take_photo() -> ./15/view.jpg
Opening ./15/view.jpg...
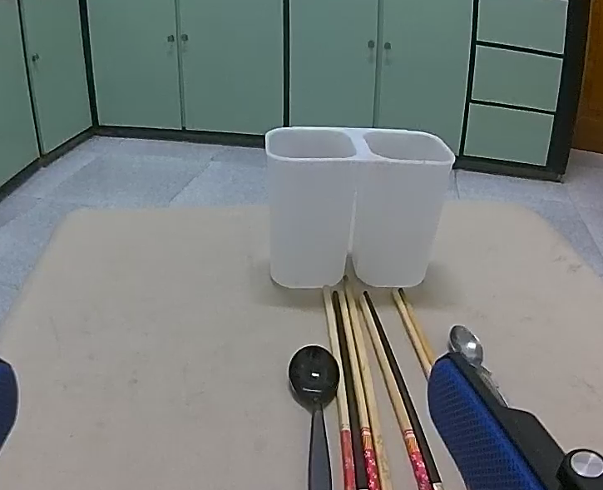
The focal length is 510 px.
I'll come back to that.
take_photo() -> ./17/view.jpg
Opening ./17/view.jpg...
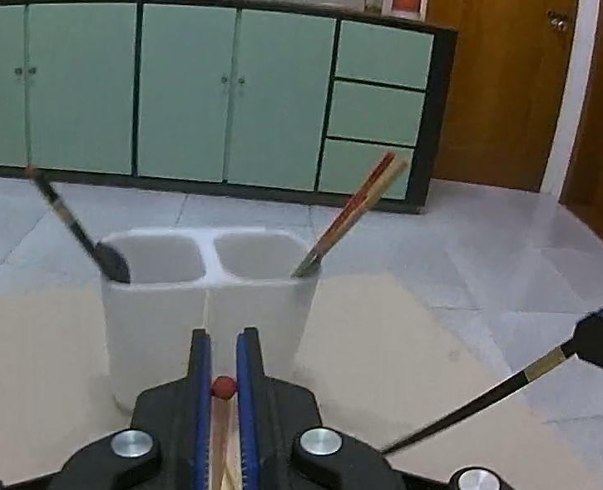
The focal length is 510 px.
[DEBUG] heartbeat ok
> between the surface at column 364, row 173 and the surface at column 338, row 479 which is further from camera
surface at column 364, row 173
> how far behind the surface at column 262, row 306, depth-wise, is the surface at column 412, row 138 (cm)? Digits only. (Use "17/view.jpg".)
162.8
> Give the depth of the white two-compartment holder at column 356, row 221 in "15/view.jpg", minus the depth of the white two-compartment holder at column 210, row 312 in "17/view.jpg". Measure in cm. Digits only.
8.7
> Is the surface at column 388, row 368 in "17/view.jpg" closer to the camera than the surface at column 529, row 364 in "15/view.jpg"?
No.
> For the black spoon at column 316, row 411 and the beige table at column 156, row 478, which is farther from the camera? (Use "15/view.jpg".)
black spoon
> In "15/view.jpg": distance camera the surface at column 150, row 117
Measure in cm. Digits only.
219.8
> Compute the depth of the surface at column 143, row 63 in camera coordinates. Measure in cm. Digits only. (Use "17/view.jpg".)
175.9
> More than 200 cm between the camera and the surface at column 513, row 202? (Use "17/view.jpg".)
Yes.
